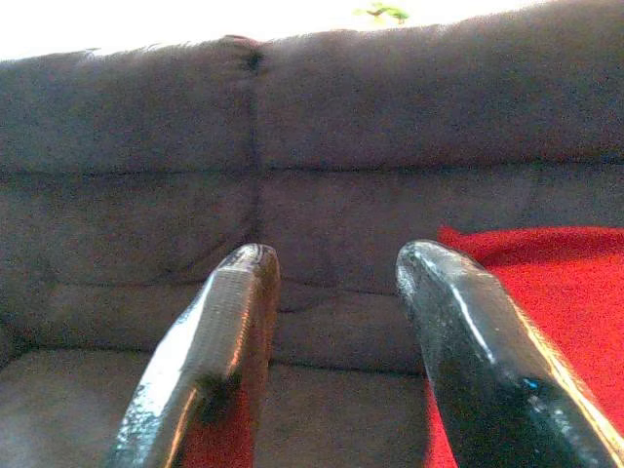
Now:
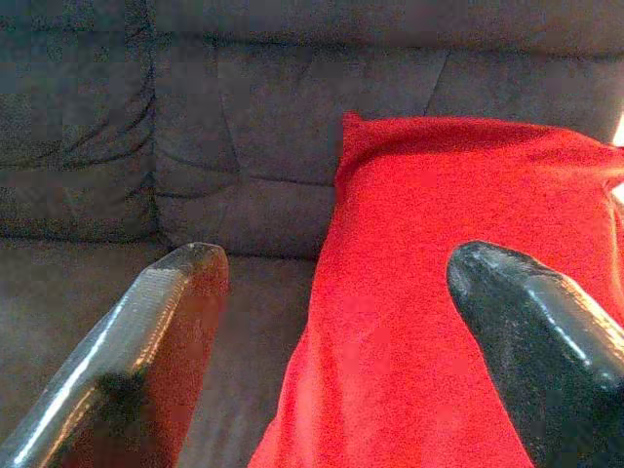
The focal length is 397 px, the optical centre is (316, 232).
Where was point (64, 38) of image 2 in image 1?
[187, 177]
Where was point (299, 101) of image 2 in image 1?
[394, 220]
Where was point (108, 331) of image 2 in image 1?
on the gripper
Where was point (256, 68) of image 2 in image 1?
[353, 192]
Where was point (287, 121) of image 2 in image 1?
[383, 238]
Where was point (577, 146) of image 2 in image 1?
out of view
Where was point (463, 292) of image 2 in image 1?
on the gripper
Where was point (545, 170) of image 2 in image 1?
out of view
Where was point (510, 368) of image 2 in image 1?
on the gripper
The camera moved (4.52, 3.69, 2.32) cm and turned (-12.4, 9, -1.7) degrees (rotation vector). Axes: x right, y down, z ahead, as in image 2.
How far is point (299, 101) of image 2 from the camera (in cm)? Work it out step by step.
In image 1: (394, 220)
Lens distortion: small
Without the rotation = (394, 220) rotated by (12.4, -9, 1.7) degrees = (333, 134)
Parallax in x = 333 - 299 = 34 px
Pixels from centre = 333 - 316 = 17 px
Depth = (focal length · move right - pixels from centre · move ahead) / parallax = (397 · 4.52 - 17 · 2.32) / 34 = (1794.44 - 39.44) / 34 = 1755 / 34 = 51.6 cm
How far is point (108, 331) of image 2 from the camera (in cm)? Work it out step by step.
In image 1: it moves with the camera, so can't triangulate
Depth ≈ 6.0 cm
